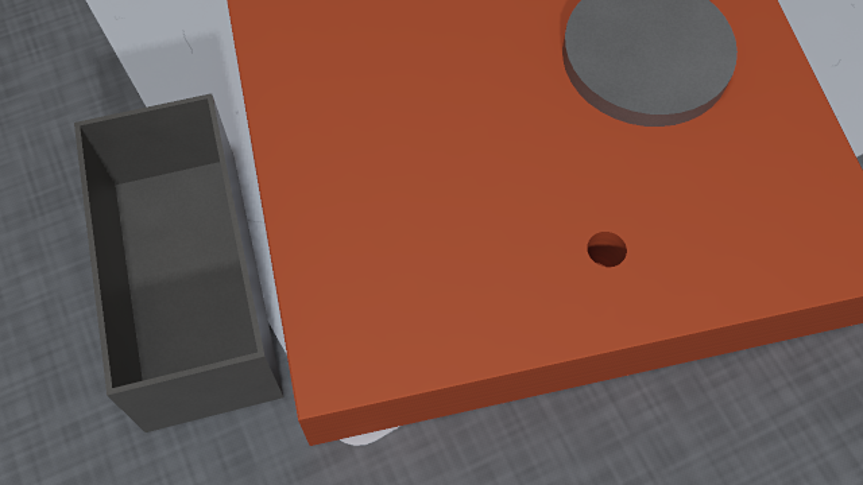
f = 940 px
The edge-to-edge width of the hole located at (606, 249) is 0.5 inches.
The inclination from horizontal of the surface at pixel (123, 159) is 90°.
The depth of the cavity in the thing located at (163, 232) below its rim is 1.4 inches.
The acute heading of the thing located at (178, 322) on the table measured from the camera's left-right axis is 75°.
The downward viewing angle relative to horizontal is 64°.
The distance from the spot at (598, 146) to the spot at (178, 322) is 5.5 inches.
